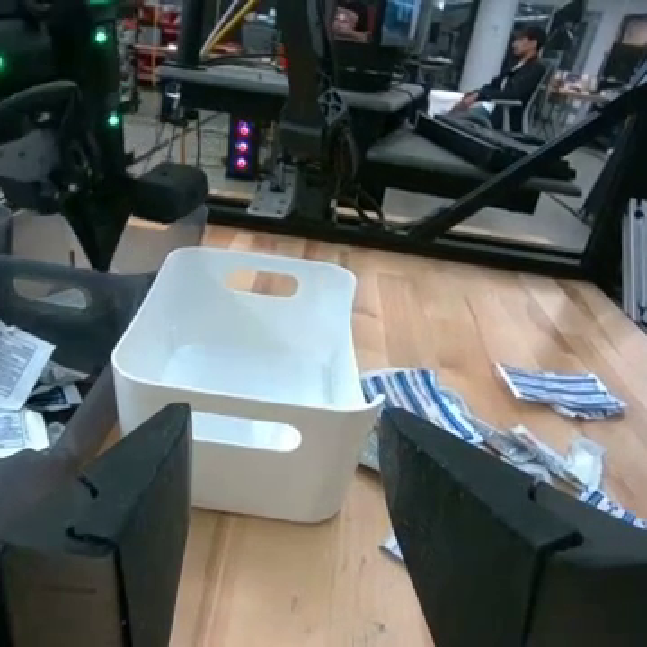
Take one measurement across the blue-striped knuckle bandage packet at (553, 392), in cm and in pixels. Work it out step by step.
Physical span ≈ 8.6 cm
Opposite edges: (508, 387), (619, 400)
Span in pixels = √((619 − 508)² + (400 − 387)²) = 112 px
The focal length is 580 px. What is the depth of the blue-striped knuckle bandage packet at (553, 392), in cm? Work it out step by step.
Depth = focal length × physical span / span in pixels = 580 × 8.6 / 112 = 44.5 cm
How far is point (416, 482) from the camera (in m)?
0.088
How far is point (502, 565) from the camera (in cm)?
6.6
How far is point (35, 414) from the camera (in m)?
0.313
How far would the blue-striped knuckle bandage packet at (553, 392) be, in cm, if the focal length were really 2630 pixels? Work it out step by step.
Depth = focal length × physical span / span in pixels = 2630 × 8.6 / 112 = 201.9 cm
